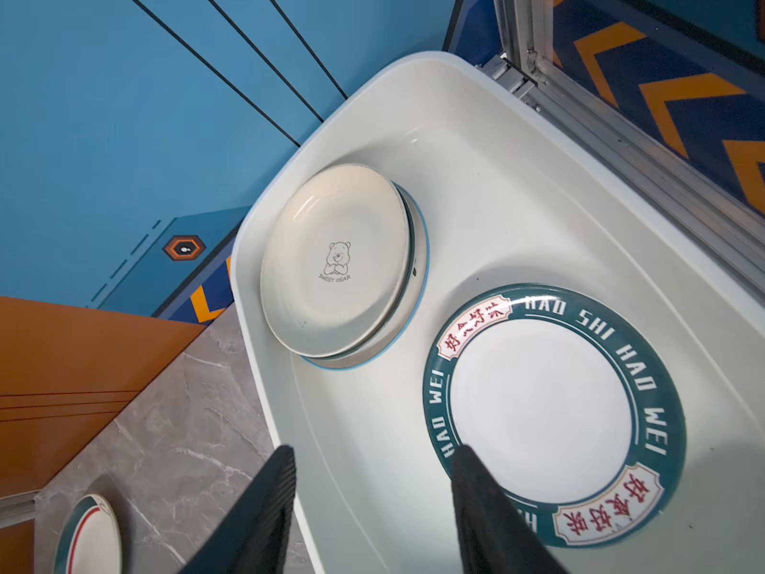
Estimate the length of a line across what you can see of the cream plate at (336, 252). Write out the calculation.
Physical size ≈ 19.7 cm
Opposite edges: (301, 354), (371, 169)
Size in the image = sqrt((371 - 301)^2 + (354 - 169)^2) = 198 px
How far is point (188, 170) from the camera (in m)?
0.34
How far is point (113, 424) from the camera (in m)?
0.59
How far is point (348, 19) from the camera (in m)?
0.30
